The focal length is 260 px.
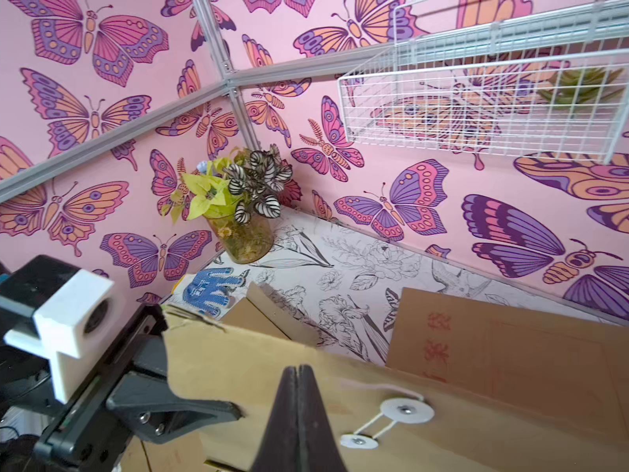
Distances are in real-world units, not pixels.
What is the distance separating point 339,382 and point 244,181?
49.7 centimetres

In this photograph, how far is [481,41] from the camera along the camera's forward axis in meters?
0.356

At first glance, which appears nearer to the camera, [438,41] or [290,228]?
[438,41]

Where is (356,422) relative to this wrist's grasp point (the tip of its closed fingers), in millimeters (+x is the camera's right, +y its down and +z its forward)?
(26, 36, 37)

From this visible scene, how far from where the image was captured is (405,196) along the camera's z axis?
60.8 cm

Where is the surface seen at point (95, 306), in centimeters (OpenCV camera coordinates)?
(-12.0, 3.6, 13.7)

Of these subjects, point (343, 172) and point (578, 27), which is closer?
point (578, 27)

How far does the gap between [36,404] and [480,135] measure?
607 mm

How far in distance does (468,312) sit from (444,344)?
0.080 m

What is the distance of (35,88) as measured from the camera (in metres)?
0.483

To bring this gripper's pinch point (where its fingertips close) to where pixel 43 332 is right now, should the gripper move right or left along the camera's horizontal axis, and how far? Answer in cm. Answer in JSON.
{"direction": "left", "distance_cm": 12.6}

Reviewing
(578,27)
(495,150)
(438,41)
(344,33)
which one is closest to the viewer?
(578,27)

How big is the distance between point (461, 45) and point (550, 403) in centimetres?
47.5

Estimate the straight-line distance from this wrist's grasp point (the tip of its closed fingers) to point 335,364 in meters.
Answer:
0.021

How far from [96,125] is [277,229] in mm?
513

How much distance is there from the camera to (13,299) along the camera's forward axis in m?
0.116

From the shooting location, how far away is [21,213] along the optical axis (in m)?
0.513

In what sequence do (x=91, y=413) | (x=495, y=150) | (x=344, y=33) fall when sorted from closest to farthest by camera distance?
(x=91, y=413), (x=495, y=150), (x=344, y=33)

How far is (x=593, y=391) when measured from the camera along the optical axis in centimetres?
39.6

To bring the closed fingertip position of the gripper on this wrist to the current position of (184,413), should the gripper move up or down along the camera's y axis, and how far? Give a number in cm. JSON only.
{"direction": "down", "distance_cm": 7.2}

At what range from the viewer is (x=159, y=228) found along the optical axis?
2.393ft

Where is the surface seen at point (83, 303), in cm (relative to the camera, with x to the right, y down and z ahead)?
(-11.6, 3.2, 12.6)

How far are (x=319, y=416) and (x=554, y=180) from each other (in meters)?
0.516

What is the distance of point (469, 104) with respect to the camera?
43.5 centimetres

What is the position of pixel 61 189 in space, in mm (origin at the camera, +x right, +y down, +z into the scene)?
(-565, -96, 551)

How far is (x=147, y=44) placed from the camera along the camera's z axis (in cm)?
59.7

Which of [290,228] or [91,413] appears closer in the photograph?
[91,413]
